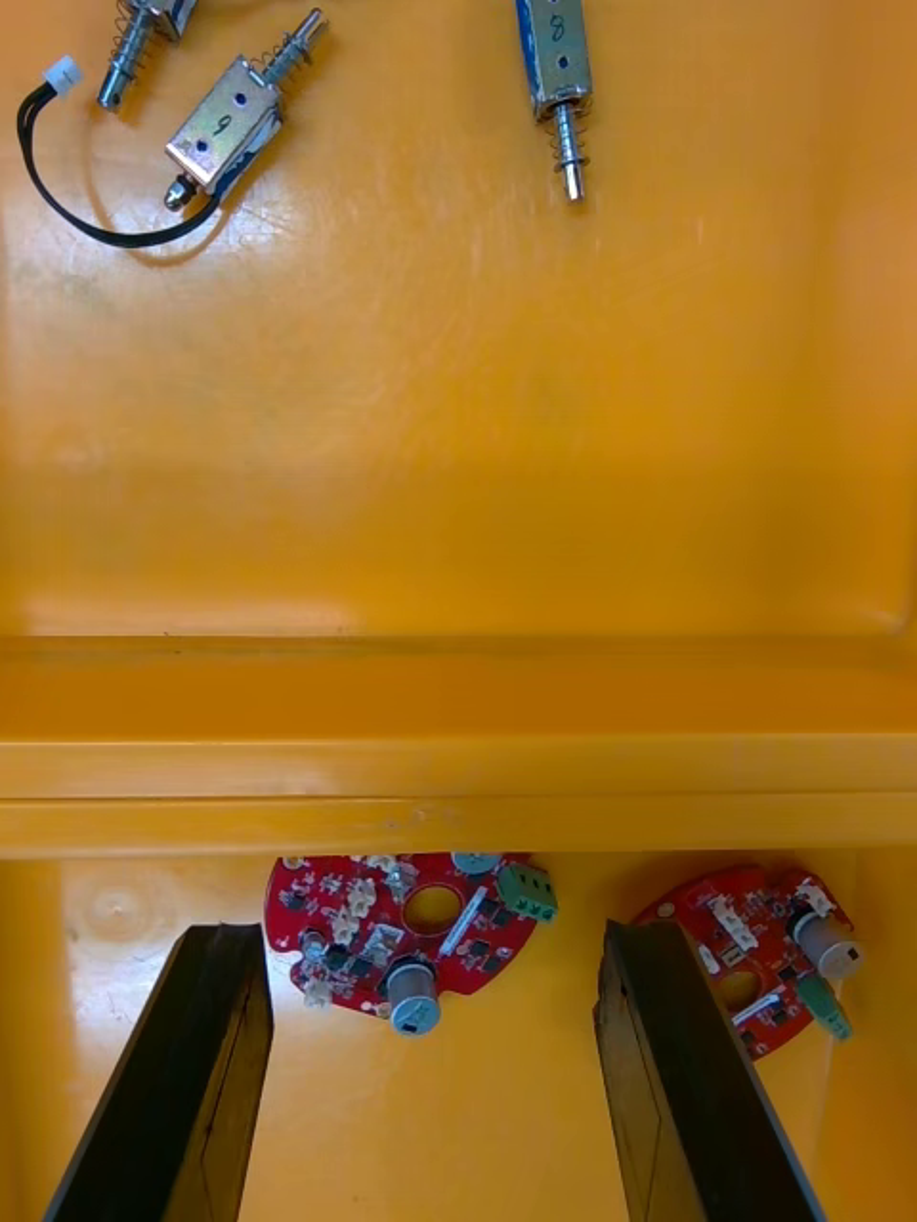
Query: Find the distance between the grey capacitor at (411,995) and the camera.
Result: 23.7 centimetres
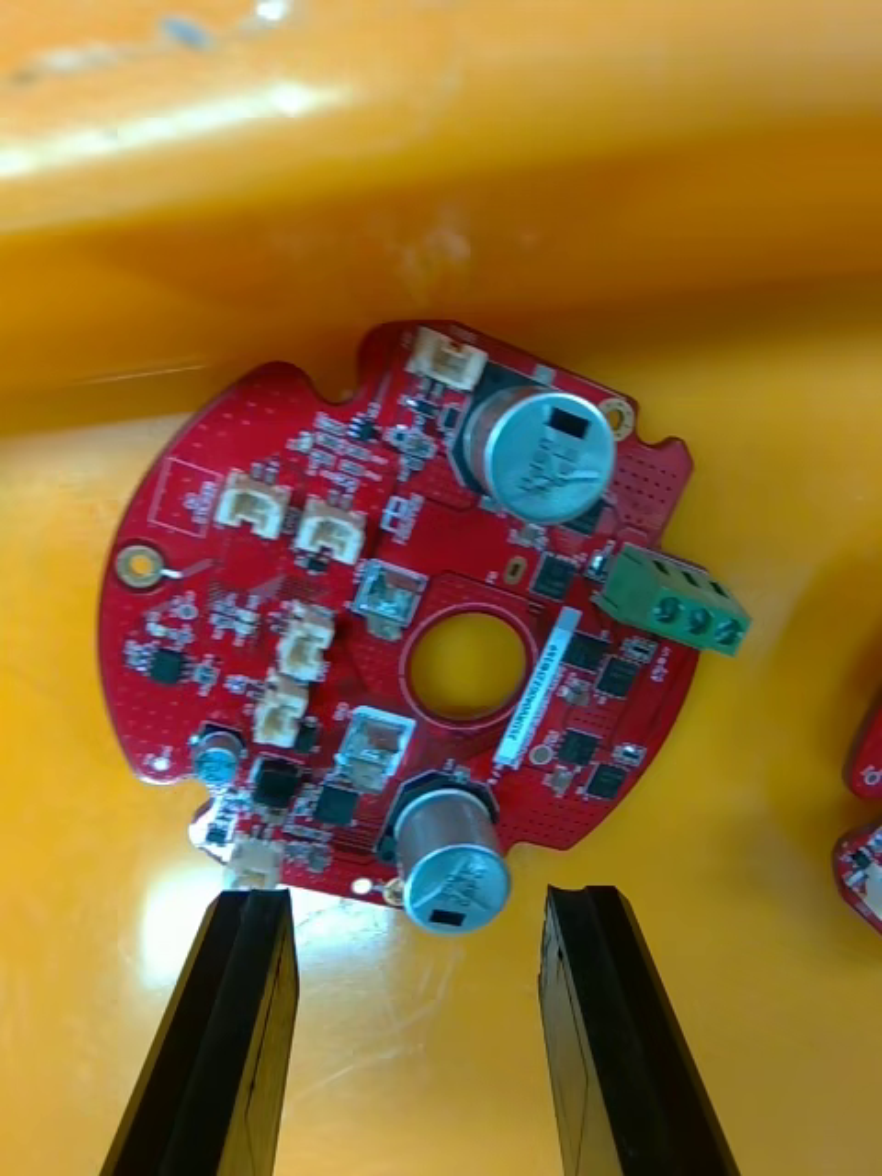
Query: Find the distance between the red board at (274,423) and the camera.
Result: 9.6 centimetres
